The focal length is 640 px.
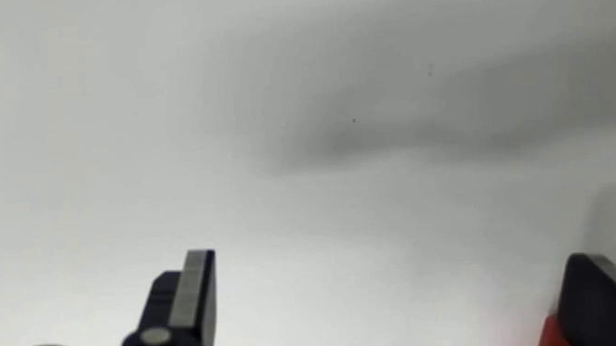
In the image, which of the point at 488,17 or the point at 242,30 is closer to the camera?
the point at 488,17

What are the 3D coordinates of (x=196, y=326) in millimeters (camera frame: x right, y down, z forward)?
(-22, 30, 122)

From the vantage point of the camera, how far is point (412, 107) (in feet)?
0.63

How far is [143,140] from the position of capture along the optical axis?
0.771 ft

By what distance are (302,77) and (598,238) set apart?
98mm

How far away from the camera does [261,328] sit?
0.22 metres

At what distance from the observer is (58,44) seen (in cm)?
24.6

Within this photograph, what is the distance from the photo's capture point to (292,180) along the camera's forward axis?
8.33 inches

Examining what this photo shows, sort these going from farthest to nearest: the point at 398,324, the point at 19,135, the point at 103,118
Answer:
the point at 19,135, the point at 103,118, the point at 398,324

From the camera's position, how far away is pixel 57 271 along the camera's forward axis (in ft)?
0.86

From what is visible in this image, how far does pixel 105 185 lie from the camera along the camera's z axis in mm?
245

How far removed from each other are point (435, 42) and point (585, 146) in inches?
1.96

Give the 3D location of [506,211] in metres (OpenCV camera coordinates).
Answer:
(0.056, 0.011, 0.185)

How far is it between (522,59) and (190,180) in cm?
11.7

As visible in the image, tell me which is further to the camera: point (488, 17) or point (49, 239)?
point (49, 239)

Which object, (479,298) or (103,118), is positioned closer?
(479,298)

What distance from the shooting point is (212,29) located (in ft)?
0.71

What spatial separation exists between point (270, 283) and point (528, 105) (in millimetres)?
101

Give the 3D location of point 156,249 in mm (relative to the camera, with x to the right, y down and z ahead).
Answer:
(-58, 29, 239)

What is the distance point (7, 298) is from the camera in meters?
0.28

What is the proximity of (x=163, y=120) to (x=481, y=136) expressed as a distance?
0.11m

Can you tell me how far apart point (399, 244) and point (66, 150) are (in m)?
0.14

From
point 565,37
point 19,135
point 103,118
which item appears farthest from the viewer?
point 19,135
